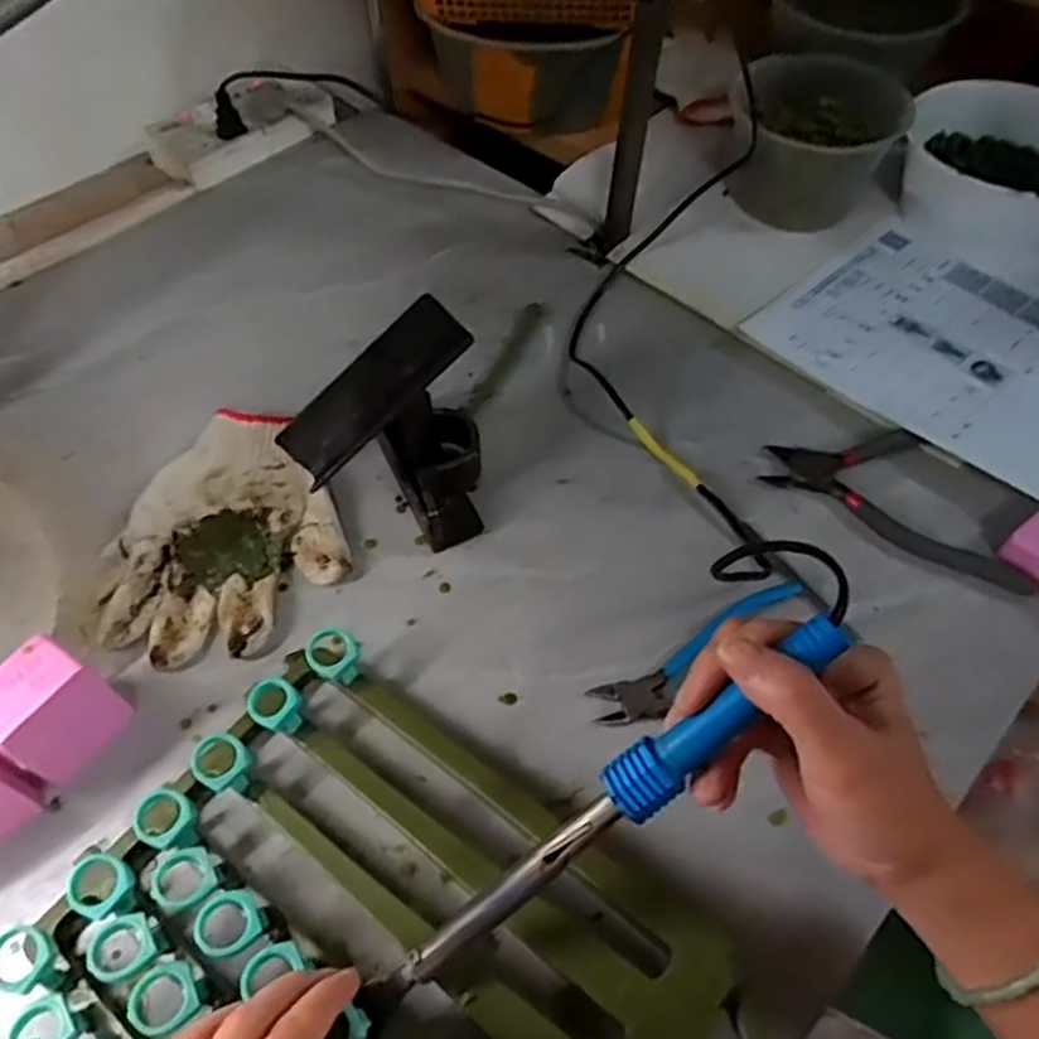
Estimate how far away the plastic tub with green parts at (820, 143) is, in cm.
71.1
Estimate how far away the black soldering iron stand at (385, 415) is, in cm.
51.7
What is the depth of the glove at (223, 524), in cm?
53.0
